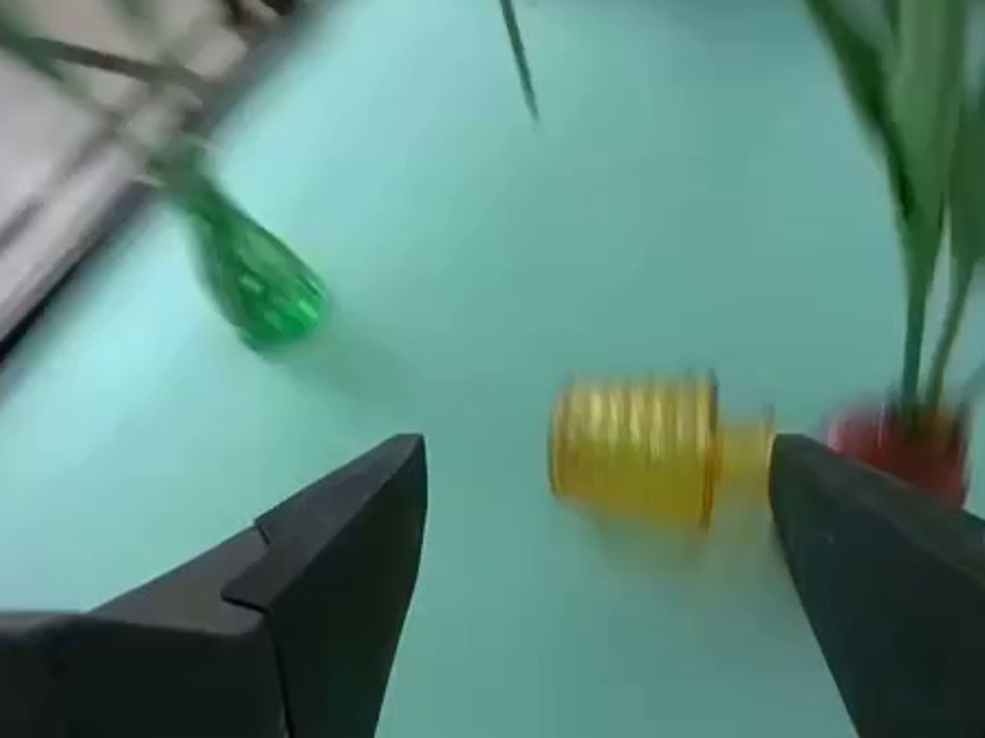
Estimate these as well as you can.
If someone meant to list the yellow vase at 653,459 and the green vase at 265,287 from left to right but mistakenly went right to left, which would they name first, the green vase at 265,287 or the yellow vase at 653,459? the yellow vase
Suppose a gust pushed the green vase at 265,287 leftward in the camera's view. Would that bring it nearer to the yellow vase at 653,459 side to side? no
